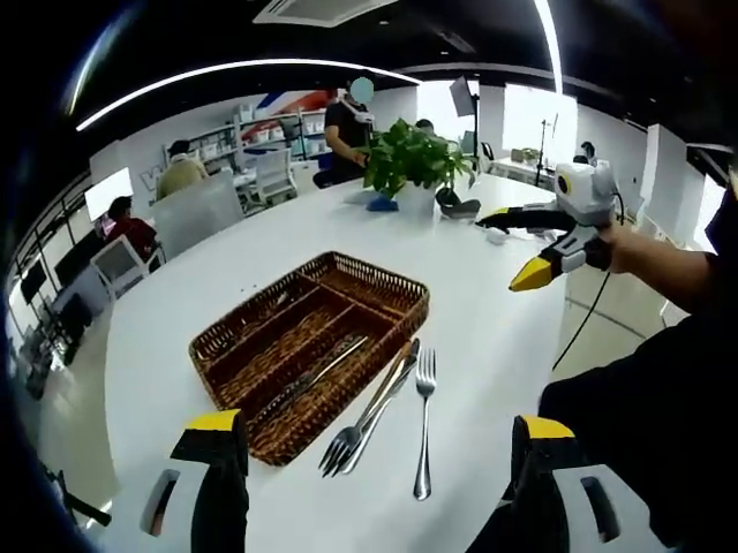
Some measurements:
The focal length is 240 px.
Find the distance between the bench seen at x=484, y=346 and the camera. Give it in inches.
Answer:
14.1 inches
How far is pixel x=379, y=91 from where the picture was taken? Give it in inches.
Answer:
162.4 inches
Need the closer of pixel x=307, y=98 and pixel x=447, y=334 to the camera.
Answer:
pixel x=447, y=334
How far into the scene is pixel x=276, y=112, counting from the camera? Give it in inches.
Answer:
129.2 inches
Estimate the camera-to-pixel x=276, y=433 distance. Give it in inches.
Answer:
9.8 inches
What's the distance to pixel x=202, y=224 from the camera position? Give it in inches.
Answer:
35.2 inches
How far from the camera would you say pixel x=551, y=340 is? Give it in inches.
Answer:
13.8 inches
